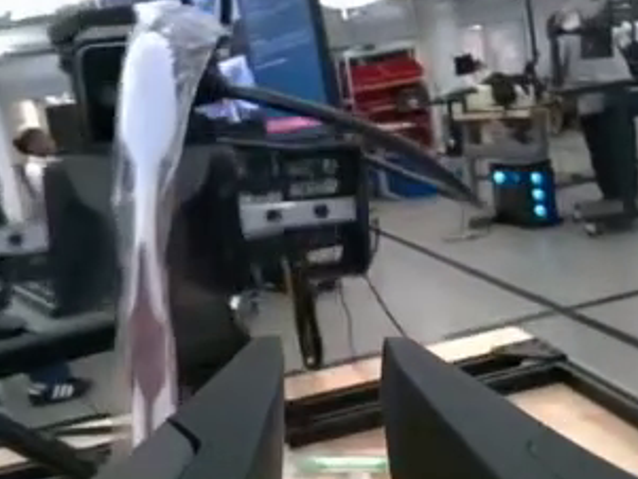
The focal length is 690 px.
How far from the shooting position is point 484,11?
5.644 m

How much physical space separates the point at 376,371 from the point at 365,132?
0.588 m

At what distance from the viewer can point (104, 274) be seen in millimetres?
250

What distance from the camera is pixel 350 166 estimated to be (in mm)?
292

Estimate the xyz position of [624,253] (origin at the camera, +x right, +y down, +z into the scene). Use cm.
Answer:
(183.5, 8.5, 429.1)

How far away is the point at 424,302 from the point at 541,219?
5.482ft

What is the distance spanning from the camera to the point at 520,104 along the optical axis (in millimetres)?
5322

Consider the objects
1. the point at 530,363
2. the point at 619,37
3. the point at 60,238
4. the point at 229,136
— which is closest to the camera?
the point at 60,238

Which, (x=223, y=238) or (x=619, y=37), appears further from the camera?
(x=619, y=37)

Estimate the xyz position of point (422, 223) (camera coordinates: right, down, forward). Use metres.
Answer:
(0.847, -0.131, 5.792)

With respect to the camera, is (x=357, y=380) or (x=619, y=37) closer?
(x=357, y=380)

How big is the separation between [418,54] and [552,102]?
1.163 metres

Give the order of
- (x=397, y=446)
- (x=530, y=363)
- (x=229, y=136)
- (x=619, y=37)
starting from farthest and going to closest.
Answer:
(x=619, y=37)
(x=530, y=363)
(x=229, y=136)
(x=397, y=446)

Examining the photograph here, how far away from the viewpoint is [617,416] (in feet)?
2.185

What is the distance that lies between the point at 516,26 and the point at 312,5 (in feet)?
16.681

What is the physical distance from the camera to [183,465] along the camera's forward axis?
6.4 centimetres

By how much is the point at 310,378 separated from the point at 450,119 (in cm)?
495.7

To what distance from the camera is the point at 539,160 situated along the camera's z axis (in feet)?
16.911

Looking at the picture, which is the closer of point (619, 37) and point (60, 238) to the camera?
point (60, 238)

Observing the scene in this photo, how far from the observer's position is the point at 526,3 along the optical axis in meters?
5.665

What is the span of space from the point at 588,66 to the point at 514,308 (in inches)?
81.95

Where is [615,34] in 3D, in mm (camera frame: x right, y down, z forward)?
(1952, -1354, 4696)

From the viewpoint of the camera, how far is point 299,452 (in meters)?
0.674
